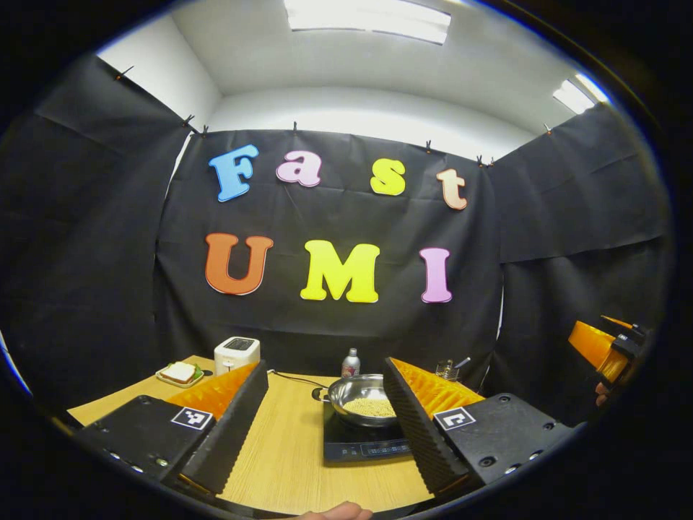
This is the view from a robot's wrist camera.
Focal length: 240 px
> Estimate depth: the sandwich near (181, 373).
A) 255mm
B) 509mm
B
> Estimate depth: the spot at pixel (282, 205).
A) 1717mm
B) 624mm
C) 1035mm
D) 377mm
C
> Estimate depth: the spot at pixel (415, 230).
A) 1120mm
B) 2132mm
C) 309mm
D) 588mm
A
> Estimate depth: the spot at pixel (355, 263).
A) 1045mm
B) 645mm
A
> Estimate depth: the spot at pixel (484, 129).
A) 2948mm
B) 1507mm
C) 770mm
B
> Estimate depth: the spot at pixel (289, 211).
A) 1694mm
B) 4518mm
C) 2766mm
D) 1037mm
D
